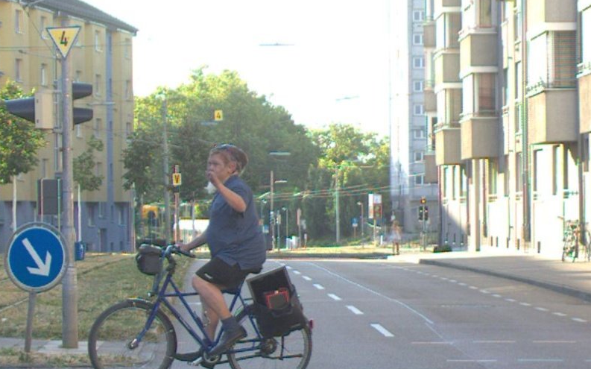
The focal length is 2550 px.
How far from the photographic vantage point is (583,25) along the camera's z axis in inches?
2496

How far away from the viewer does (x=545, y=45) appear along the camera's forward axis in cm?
7460

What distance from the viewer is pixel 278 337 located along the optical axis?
2110 cm

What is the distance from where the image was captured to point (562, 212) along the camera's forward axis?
71.8 metres
